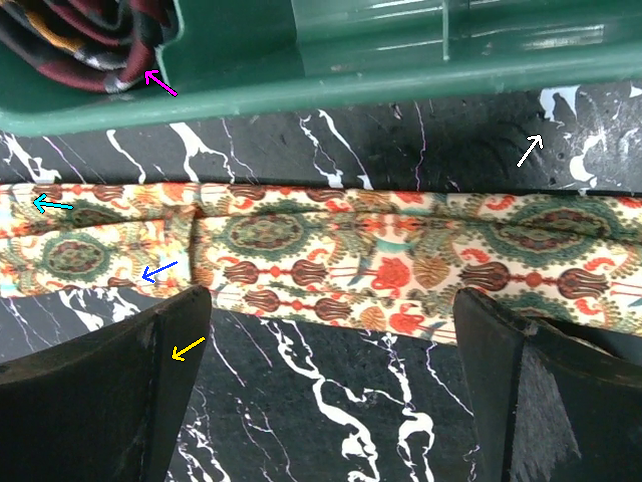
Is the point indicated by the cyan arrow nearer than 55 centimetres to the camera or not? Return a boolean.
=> True
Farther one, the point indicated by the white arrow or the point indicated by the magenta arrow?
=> The point indicated by the white arrow is more distant.
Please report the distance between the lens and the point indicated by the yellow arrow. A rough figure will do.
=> The camera is 12 centimetres from the point indicated by the yellow arrow.
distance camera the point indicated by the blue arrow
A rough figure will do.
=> Approximately 21 centimetres.
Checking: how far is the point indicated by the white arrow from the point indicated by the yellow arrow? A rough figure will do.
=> 14 centimetres
